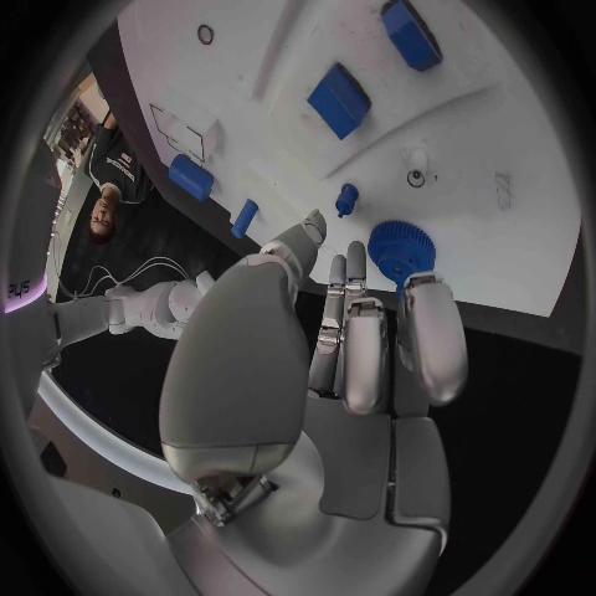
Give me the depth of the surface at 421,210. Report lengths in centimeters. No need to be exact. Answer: I'd say 9 cm.
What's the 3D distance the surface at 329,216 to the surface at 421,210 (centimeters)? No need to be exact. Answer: Approximately 9 cm.
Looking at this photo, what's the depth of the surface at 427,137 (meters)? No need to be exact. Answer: The camera is 0.05 m from the surface at 427,137.
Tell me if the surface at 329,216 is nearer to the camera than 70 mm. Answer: No
